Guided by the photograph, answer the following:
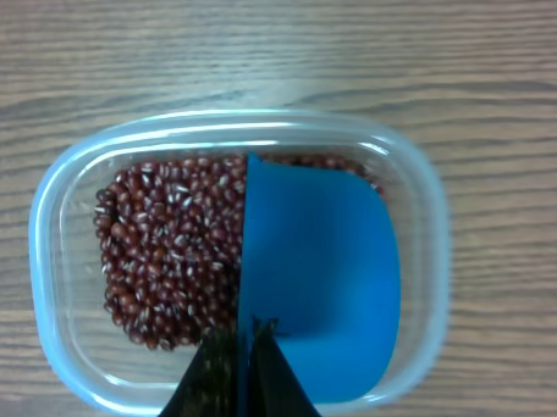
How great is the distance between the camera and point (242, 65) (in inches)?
8.36

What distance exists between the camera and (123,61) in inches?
8.15

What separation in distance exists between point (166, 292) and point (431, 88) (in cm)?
17.5

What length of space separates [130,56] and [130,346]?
0.536ft

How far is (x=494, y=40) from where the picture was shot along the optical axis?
0.728 feet

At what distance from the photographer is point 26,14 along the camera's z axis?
20.0 centimetres

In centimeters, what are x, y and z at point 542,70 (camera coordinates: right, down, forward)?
(14.4, -7.6, 22.6)

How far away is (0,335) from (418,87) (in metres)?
0.275

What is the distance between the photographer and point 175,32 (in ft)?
0.681

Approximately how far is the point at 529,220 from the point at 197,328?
19.3 centimetres

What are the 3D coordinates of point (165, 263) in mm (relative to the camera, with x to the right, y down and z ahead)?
(-52, 25, 177)

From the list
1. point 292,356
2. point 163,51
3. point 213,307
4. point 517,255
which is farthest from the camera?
point 517,255

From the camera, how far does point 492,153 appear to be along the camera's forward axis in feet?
0.748

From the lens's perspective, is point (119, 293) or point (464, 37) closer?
point (119, 293)

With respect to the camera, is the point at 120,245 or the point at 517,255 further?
the point at 517,255

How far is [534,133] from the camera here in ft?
0.751

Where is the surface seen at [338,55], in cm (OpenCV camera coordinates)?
(3.2, -8.3, 21.6)

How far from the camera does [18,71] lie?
203 millimetres

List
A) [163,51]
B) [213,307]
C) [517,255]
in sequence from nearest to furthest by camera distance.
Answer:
[213,307] → [163,51] → [517,255]

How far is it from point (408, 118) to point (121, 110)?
15.7cm

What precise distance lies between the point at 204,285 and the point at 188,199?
39 millimetres

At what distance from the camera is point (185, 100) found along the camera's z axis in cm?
21.2

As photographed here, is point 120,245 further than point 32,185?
No
